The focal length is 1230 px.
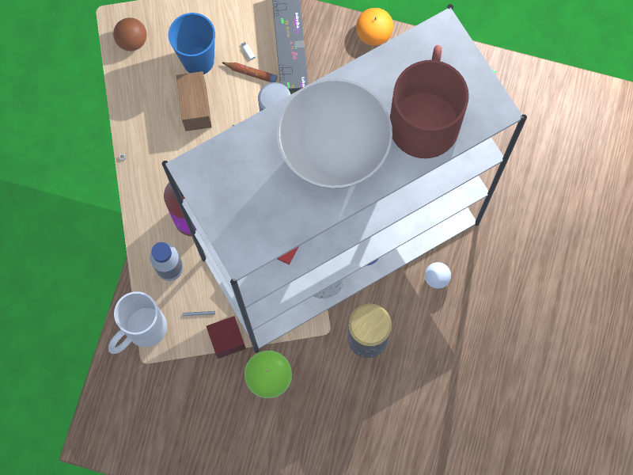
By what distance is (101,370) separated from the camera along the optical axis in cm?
199.3

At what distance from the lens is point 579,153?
6.824 ft

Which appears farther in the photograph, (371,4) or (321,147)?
(371,4)

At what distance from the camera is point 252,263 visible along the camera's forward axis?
151.3cm

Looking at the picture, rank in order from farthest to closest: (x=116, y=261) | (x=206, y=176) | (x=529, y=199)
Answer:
(x=116, y=261)
(x=529, y=199)
(x=206, y=176)

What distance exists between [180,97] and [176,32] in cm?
10.8

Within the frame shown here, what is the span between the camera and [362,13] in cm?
210.0

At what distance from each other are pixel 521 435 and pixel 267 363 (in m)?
0.421

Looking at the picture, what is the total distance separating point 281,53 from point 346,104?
563mm

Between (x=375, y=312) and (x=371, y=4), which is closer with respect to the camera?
(x=375, y=312)

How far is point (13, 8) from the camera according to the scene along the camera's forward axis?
297.6 cm

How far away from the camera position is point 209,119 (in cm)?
205.7

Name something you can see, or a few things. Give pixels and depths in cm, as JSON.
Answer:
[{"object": "bowl", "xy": [334, 133], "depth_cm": 155.0}]

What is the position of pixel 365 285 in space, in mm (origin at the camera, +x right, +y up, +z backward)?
(81, -78, -2015)

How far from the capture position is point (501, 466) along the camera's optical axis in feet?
6.394

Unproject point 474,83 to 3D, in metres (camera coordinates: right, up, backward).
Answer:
(0.201, 0.196, -1.570)

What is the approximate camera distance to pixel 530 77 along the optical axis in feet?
6.940

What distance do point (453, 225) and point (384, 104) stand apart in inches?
20.39
